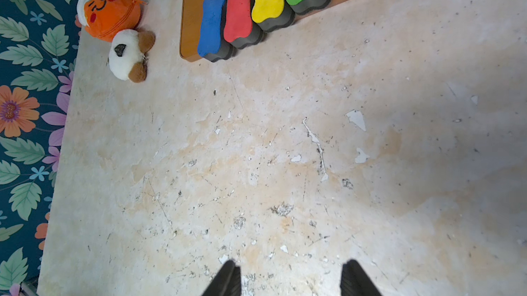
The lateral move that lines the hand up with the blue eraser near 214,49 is seven centimetres to the left.
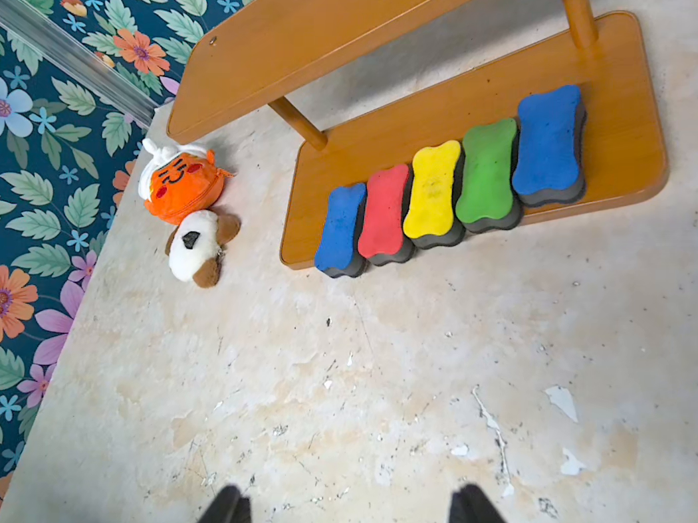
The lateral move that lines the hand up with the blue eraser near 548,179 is twelve centimetres to the right.
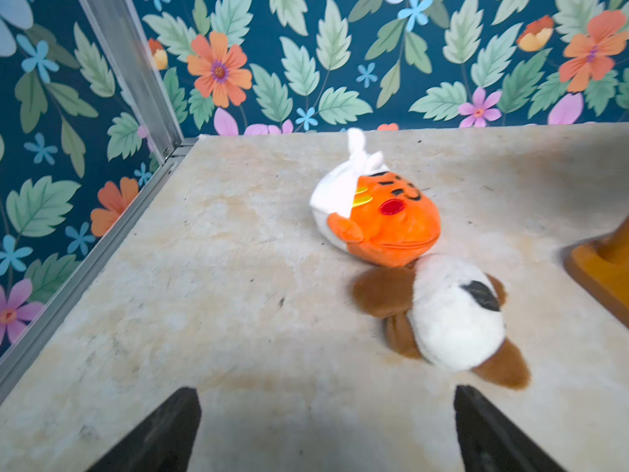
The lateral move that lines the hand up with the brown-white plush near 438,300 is seven centimetres to the right.
